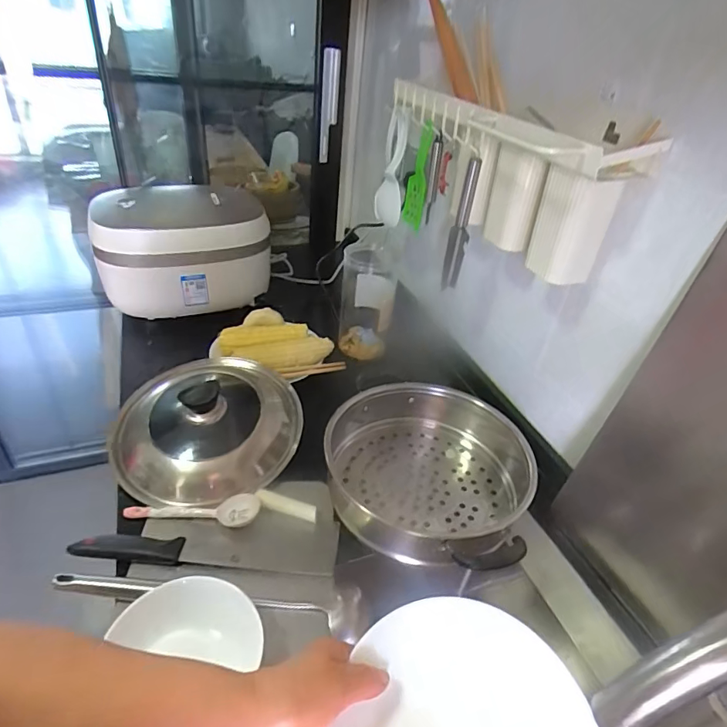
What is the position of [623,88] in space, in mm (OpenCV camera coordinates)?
(286, -303, 526)

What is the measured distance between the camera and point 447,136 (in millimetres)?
682

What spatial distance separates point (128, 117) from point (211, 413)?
3.573 feet

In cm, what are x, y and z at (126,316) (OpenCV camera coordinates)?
(-45.7, -9.0, 92.1)

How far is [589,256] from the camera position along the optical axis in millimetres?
557

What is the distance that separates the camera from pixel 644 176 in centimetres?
50.4

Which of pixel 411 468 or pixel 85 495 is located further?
pixel 85 495

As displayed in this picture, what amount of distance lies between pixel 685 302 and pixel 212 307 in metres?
0.775

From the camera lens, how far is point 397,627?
0.378 metres

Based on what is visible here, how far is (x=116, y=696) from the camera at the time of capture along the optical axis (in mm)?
292

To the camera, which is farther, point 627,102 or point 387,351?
point 387,351

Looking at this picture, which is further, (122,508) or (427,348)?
(427,348)

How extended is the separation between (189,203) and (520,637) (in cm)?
98.4

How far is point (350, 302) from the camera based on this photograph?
941 millimetres

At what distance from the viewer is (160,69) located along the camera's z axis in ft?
3.797

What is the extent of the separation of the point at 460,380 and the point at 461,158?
331 mm

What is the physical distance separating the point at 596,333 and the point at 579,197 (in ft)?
0.648

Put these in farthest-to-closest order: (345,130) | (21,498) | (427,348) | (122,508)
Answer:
(21,498) → (345,130) → (427,348) → (122,508)

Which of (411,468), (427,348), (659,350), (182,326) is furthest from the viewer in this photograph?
(182,326)

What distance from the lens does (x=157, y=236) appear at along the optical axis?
2.677 feet

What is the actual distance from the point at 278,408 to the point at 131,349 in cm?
36.7

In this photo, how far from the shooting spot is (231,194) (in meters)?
0.985

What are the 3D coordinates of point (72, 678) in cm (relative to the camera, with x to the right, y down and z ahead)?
(-17.5, 19.0, 28.7)
